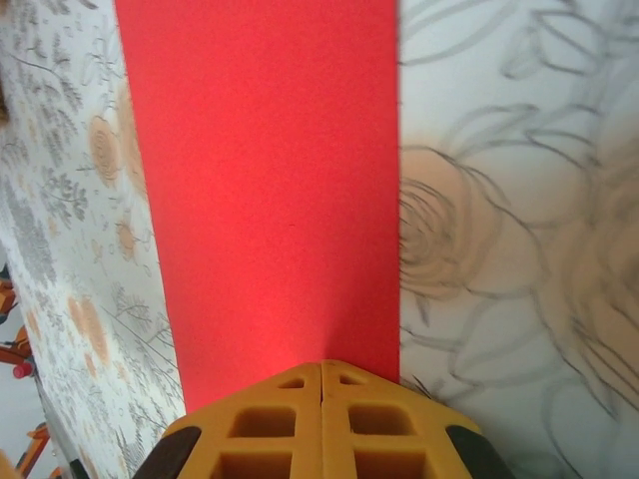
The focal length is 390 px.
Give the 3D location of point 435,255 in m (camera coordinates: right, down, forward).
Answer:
(0.019, 0.003, 0.066)

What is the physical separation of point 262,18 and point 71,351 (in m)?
0.35

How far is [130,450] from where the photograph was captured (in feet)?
0.88

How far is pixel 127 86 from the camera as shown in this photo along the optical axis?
0.13 m

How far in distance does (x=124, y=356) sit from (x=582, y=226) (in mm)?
230

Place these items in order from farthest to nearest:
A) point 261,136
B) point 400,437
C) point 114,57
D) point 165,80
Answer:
point 114,57 > point 165,80 > point 261,136 > point 400,437

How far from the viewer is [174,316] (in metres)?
0.15

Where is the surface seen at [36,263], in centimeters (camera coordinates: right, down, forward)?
(-25.6, 2.3, 35.1)

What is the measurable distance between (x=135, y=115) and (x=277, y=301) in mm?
83

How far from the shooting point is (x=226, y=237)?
109 mm

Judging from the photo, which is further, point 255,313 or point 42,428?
point 42,428

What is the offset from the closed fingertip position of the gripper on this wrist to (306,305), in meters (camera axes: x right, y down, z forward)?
(-0.004, -0.018, -0.001)

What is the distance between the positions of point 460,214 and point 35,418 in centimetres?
82.0

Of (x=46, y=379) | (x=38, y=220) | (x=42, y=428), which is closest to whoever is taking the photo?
(x=38, y=220)

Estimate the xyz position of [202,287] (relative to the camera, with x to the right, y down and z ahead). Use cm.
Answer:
(-3.8, 1.6, 12.7)

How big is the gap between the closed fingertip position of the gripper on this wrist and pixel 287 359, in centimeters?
1.4

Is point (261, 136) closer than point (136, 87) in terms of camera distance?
Yes

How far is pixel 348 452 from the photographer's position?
0.06 m

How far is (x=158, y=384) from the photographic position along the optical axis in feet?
0.62

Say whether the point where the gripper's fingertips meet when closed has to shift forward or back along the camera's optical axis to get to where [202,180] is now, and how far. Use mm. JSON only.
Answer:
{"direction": "forward", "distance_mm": 18}

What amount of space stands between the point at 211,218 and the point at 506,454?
0.292 feet

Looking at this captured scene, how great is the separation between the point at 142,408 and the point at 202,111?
0.19m

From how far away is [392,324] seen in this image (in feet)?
0.25

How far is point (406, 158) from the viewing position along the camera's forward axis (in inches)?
2.59

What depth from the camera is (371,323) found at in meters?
0.08

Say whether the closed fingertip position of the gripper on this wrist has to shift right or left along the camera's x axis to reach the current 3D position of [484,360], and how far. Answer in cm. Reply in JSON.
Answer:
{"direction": "right", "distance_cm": 2.7}

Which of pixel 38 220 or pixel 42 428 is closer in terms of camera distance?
pixel 38 220
